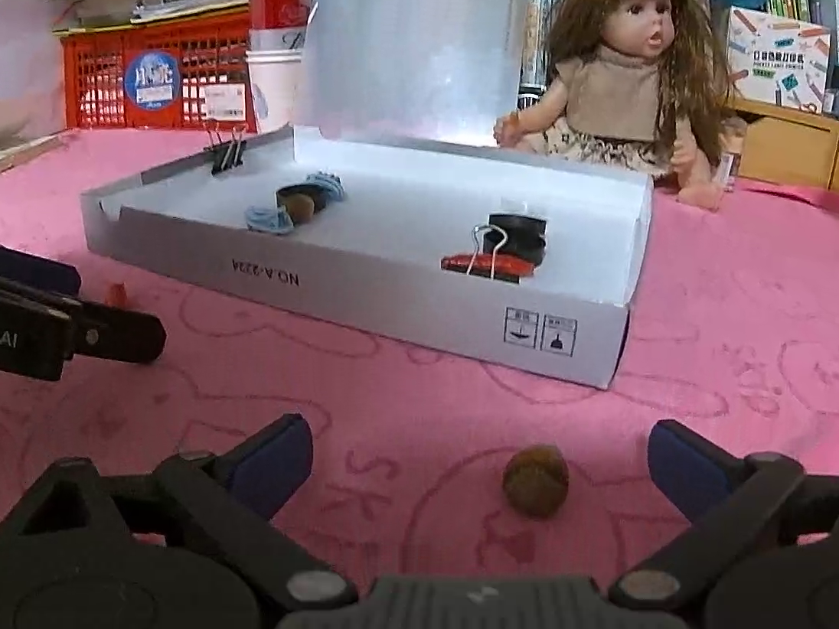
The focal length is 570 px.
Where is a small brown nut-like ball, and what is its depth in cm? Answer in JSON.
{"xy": [536, 475], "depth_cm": 15.2}
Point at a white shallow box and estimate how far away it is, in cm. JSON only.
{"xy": [361, 265], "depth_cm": 22.0}
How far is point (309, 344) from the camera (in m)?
0.222
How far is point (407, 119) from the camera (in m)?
0.539
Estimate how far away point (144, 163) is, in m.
0.470
